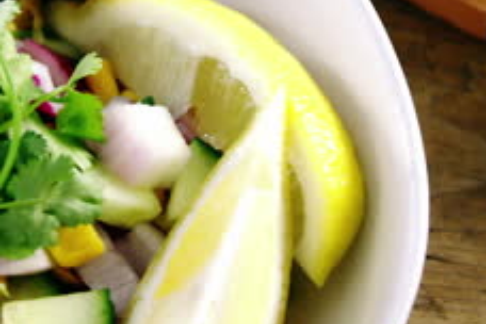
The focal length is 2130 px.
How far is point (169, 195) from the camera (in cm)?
37.5
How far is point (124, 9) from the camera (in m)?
0.393
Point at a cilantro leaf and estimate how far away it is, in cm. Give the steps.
Location: (56, 190)
Edge pixels: (13, 173), (99, 205)
Apparent size = √((99 - 13)² + (205 - 173)²) = 92 px
True size ≈ 1.5 cm
Depth = focal length · true size / apparent size = 2130 · 1.5 / 92 = 34.7 cm
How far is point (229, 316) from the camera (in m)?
0.340
